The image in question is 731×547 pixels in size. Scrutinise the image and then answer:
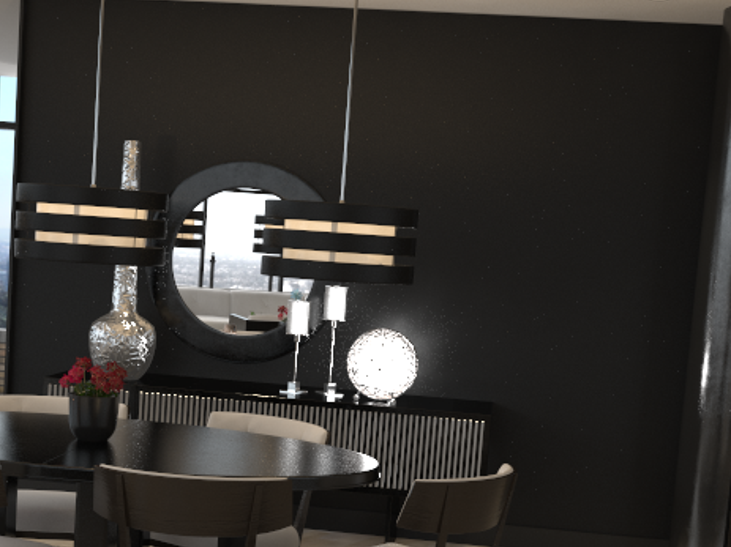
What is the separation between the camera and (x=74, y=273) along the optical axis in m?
7.49

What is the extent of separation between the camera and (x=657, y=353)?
7195mm

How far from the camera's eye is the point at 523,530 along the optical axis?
7.25 meters

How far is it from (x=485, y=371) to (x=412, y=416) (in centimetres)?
71

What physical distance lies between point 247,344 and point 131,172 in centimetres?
109

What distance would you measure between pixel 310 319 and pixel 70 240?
8.72 ft

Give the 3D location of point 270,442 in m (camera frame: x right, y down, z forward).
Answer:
(-0.36, 0.64, 5.28)

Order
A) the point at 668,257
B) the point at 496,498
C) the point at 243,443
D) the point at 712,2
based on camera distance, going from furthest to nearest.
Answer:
the point at 668,257 > the point at 712,2 > the point at 243,443 > the point at 496,498

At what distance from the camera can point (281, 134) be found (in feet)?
24.2

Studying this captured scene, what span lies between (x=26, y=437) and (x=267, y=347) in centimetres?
253

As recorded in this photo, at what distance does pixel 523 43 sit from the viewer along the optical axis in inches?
285

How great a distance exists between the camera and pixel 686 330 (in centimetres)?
718

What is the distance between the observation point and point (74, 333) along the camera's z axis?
7497 millimetres

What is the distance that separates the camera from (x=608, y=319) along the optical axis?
284 inches

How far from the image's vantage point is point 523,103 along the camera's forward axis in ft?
23.8

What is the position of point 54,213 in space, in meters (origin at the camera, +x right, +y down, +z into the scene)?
(-1.06, -0.20, 4.75)

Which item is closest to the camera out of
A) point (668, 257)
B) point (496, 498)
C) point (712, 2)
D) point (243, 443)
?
point (496, 498)

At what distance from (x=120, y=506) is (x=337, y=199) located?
3.33 meters

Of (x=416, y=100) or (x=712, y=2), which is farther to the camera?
(x=416, y=100)

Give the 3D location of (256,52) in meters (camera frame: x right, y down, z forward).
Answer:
(-0.57, -1.14, 7.37)

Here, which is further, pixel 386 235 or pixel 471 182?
pixel 471 182

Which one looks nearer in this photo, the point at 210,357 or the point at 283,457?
the point at 283,457

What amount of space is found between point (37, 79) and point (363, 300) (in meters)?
2.11
